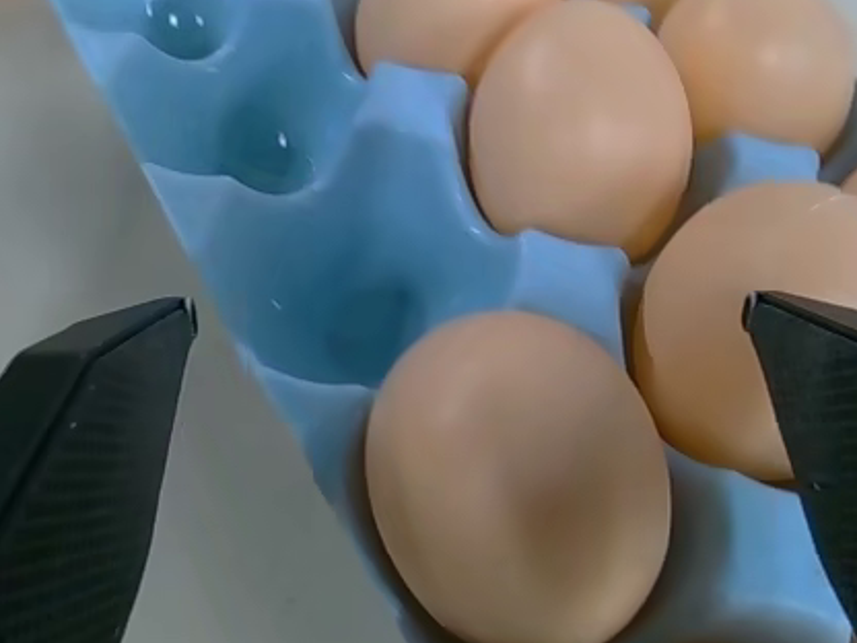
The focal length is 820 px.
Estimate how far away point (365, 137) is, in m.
0.15
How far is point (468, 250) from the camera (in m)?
0.15
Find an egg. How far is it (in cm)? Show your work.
Location: (516, 485)
Endpoints: (432, 332), (608, 639)
Apparent size = √((608 − 432)² + (639 − 332)²) = 354 px
Physical size ≈ 4.6 cm
Distance from the camera = focal length × physical size / apparent size = 820 × 4.6 / 354 = 10.7 cm
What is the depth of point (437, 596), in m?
0.10
